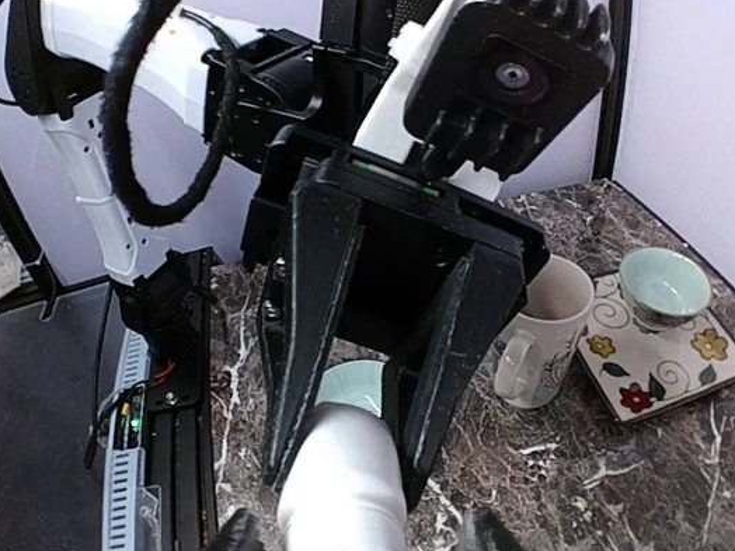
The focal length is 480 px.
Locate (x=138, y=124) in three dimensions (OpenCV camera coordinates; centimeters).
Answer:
(-31.8, -21.3, 59.7)

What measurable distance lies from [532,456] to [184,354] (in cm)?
41.1

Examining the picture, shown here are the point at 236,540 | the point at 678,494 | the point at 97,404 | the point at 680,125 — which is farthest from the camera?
the point at 680,125

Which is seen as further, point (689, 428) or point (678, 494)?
point (689, 428)

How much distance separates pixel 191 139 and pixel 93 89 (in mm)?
293

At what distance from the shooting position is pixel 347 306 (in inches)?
6.66

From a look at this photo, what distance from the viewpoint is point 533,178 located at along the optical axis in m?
0.806

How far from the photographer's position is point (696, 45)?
0.527 m

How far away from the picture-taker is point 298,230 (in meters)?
0.127

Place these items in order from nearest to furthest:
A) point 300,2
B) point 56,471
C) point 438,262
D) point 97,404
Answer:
point 438,262 < point 56,471 < point 97,404 < point 300,2

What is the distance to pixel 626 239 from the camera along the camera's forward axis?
65.6cm

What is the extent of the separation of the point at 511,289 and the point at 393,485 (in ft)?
0.223

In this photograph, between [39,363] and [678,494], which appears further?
[39,363]

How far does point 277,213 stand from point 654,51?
2.453 ft

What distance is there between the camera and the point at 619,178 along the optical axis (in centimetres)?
80.4

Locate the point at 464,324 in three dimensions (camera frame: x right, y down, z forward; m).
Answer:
(0.026, 0.013, 0.128)

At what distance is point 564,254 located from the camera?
0.645 m

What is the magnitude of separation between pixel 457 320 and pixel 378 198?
0.041 metres

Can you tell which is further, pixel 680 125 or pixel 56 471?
pixel 680 125

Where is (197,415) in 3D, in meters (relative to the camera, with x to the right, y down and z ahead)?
(-0.190, 0.156, 0.498)

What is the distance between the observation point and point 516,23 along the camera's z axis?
3.13 inches

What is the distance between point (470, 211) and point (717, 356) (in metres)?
0.493

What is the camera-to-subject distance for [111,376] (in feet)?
1.810
